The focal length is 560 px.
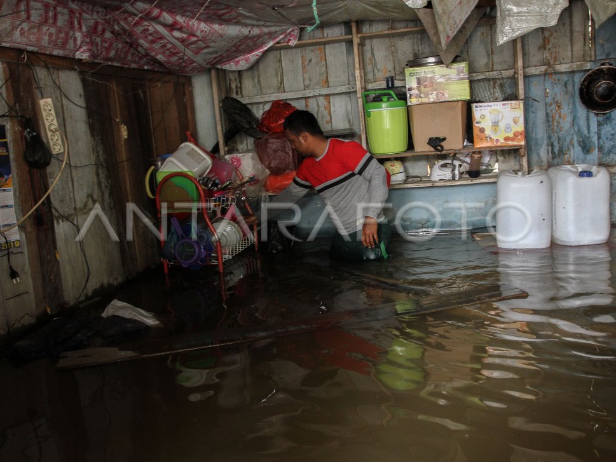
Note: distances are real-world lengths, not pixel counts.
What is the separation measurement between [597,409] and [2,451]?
234 cm

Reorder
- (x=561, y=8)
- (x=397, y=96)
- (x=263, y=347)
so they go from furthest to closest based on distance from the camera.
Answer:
1. (x=397, y=96)
2. (x=561, y=8)
3. (x=263, y=347)

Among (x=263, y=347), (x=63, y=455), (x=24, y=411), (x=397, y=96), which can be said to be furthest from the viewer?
(x=397, y=96)

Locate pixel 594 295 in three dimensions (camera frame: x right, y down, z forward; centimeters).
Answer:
(177, 40, 351)

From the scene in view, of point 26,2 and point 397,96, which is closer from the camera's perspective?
point 26,2

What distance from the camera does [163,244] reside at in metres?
5.18

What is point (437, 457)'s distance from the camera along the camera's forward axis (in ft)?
6.43

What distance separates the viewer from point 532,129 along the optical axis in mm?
6110

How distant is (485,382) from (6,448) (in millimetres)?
2013

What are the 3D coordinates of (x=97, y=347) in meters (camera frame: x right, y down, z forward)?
(-1.25, 0.69, 3.35)

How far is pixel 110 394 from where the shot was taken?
2.72 m

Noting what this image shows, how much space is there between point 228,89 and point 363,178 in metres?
2.44

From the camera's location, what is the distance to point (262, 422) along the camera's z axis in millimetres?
2300

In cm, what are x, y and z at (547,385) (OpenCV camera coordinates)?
(101, 65, 239)

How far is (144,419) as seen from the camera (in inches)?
95.4

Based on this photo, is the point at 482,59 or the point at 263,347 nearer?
the point at 263,347

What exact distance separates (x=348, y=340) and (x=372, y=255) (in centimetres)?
194

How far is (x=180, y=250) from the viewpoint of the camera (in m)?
4.90

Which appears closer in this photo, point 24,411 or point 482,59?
point 24,411

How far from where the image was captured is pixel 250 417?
2350 millimetres

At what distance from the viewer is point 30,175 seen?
3964 mm

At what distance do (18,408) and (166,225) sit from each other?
2.56 m

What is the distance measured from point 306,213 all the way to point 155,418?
14.2 feet
